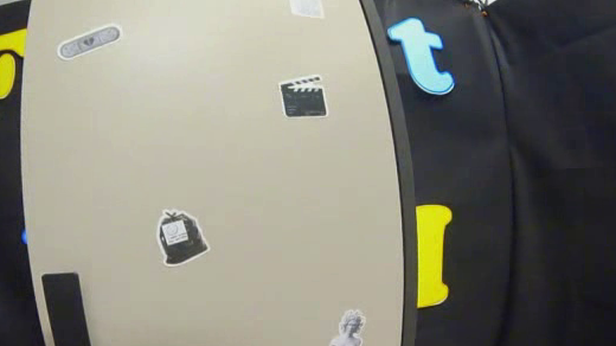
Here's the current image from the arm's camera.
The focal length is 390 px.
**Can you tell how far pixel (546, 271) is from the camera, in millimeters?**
856 mm

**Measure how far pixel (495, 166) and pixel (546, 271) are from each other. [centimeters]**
36 cm

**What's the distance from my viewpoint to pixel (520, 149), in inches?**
38 in

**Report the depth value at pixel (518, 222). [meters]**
0.97 m

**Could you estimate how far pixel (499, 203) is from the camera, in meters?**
1.01 m

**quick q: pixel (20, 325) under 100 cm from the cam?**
yes

